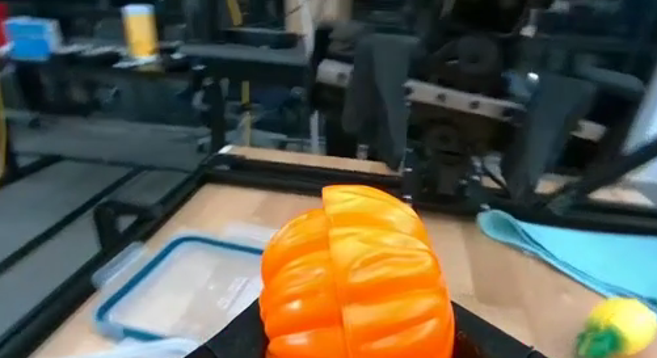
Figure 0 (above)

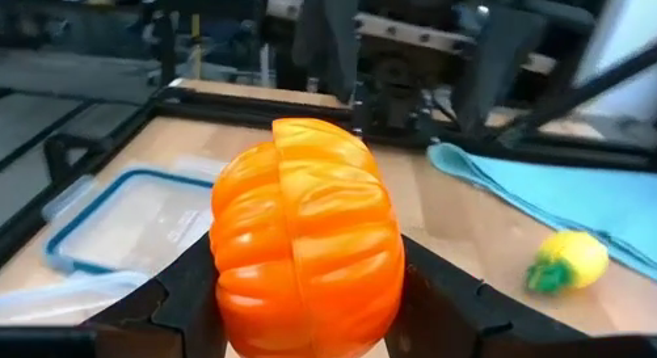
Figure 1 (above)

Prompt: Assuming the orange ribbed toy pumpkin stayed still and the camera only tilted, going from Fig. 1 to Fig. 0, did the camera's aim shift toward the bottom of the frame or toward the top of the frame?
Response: toward the top of the frame

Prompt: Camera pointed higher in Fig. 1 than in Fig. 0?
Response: no

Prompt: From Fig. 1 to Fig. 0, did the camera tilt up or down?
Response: up

